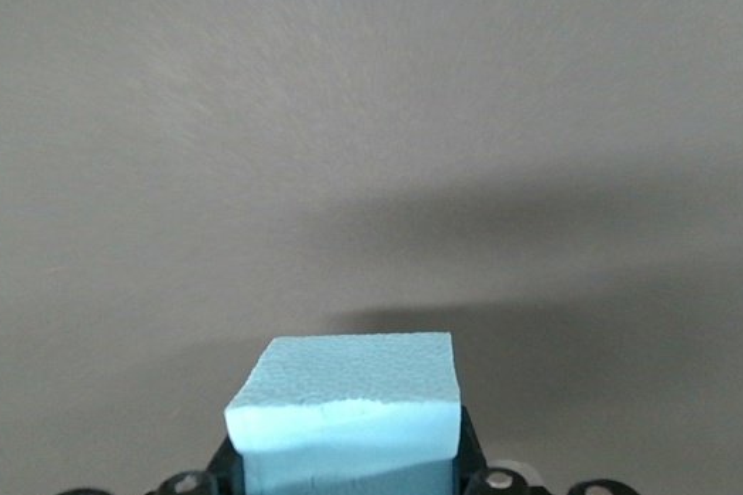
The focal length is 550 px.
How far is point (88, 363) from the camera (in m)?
0.244
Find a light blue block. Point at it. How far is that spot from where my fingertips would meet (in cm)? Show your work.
Where the fingertips would meet: at (357, 457), depth ≈ 16.4 cm
Light blue block: at (345, 421), depth ≈ 12.9 cm
Ahead = object depth - fingertip depth = 12.9 - 16.4 = -3.5 cm
Right of the fingertips ≈ -0.1 cm
Down from the fingertips ≈ -2.2 cm
Total distance = sqrt(ahead^2 + right^2 + down^2) = sqrt((-3.5)^2 + (-0.1)^2 + (-2.2)^2) = 4.1 cm
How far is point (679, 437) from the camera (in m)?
0.246
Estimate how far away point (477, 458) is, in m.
0.127
